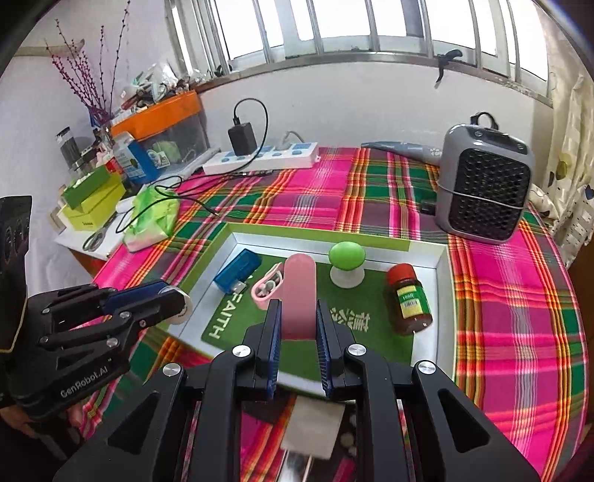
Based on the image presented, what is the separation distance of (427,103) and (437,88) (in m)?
0.052

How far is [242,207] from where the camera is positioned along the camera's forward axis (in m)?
0.342

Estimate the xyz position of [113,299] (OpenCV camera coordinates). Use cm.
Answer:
(-13.1, 4.1, 12.1)

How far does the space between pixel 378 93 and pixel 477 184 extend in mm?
418

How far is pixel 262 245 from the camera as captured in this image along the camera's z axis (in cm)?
26.8

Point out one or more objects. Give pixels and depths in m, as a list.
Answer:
- pale flat block (312, 427): 0.105 m
- pink clip (299, 293): 0.114 m

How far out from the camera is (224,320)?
205 mm

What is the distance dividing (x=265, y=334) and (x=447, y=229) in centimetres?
24.1

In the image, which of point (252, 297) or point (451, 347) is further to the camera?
point (252, 297)

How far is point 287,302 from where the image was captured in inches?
4.41

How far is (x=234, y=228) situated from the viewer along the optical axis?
10.43 inches

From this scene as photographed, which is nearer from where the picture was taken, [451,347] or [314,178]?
[451,347]

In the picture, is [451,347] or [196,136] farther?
[196,136]

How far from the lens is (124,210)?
0.452 metres

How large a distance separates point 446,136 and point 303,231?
0.186m

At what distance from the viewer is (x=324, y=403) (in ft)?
0.380

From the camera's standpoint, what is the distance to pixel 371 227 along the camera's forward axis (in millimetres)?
267

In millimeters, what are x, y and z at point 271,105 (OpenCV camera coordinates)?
(-69, -377, 555)
